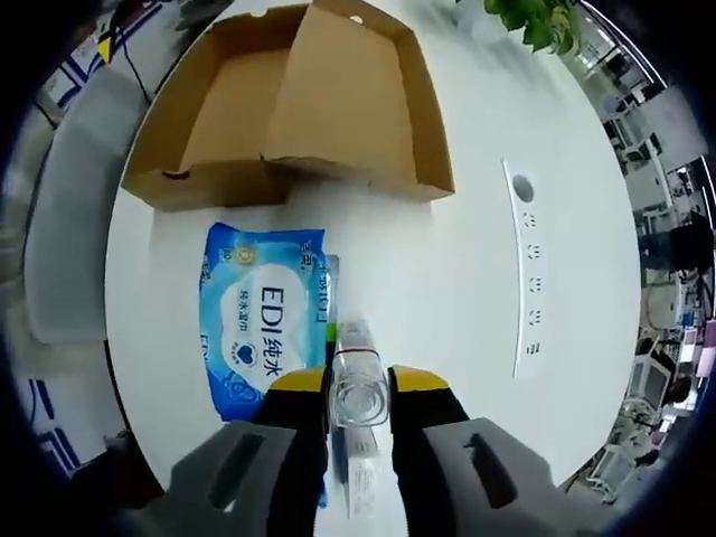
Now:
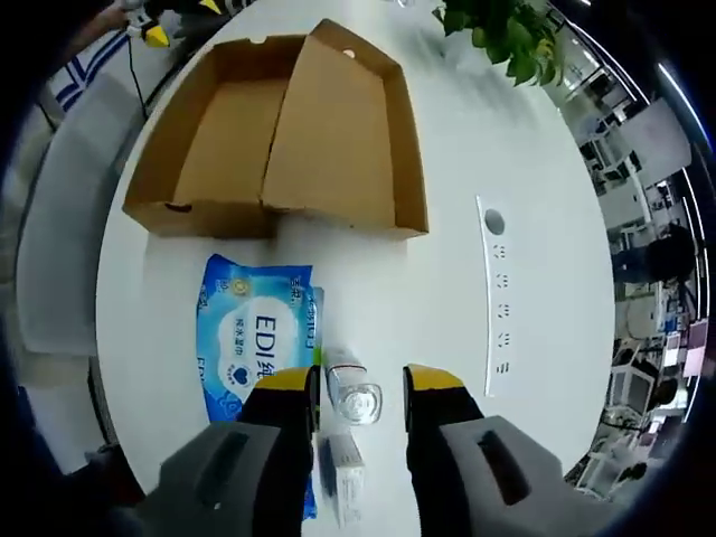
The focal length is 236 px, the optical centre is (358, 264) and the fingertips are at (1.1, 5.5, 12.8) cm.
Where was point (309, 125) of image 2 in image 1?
[315, 82]
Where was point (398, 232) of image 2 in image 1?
[421, 193]
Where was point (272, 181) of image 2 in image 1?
[276, 135]
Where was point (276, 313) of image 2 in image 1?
[284, 283]
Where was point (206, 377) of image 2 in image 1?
[209, 356]
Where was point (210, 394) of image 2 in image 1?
[214, 375]
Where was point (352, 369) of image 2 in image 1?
[362, 354]
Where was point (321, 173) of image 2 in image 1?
[331, 128]
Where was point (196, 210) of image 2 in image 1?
[196, 177]
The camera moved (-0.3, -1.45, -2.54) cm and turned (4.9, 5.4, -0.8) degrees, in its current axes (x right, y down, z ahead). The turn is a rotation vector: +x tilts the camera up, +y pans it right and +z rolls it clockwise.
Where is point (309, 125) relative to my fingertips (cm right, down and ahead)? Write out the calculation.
Same point in image 1: (315, 82)
Lens distortion: too large to triangulate
Depth by eye ≈ 19.7 cm
Right of the camera ≈ -4.8 cm
Down from the camera ≈ -13.4 cm
From the fingertips = (right, down, depth) - fingertips = (-4.8, -13.4, 19.7) - (1.1, 5.5, 12.8) = (-5.9, -18.9, 6.9) cm
Between the fingers? no
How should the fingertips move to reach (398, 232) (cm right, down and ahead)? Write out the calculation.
Same point in image 1: (421, 193)
Lens distortion: too large to triangulate
Depth by eye ≈ 23.5 cm
Right of the camera = (x - centre x) · depth / focal length = (398 - 358) · 23.5 / 236 = 4.0 cm
Down from the camera = (y - centre y) · depth / focal length = (232 - 264) · 23.5 / 236 = -3.2 cm
From the fingertips = (right, down, depth) - fingertips = (4.0, -3.2, 23.5) - (1.1, 5.5, 12.8) = (2.9, -8.7, 10.7) cm
Between the fingers? no
